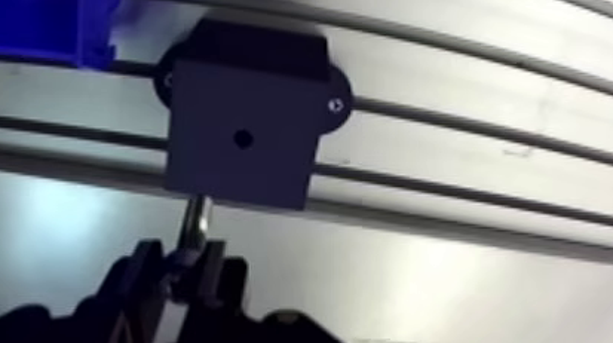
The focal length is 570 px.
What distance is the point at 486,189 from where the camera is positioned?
0.38 m

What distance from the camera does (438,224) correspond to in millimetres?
389

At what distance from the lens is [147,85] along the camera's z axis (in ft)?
1.11

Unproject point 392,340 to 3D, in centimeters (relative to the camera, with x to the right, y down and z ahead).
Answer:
(7.0, 13.5, 44.0)

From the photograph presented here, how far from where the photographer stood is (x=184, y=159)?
284mm

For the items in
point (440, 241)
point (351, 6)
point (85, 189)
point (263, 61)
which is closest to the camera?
point (263, 61)

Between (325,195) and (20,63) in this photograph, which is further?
(325,195)

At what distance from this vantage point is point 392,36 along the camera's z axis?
32.6 centimetres

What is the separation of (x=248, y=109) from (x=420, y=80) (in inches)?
4.72

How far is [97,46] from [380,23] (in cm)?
16.0

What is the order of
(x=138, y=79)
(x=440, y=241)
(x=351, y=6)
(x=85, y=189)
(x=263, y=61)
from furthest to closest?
(x=440, y=241) → (x=85, y=189) → (x=138, y=79) → (x=351, y=6) → (x=263, y=61)

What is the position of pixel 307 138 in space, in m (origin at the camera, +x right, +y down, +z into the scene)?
(0.001, -0.016, 0.278)

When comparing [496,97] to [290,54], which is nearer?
[290,54]

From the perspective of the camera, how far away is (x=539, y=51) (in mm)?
324

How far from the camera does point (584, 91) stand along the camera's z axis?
338 mm

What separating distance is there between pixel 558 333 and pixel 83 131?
1.334 feet

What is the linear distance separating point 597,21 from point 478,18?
0.264 ft

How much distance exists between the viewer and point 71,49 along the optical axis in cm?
29.1

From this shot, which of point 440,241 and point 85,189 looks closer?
point 85,189

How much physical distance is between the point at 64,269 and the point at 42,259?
0.063ft

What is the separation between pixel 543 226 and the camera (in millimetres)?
394

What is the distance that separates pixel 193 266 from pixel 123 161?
22.0 centimetres

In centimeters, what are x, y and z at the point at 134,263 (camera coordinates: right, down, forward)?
(-4.8, 2.5, 15.2)
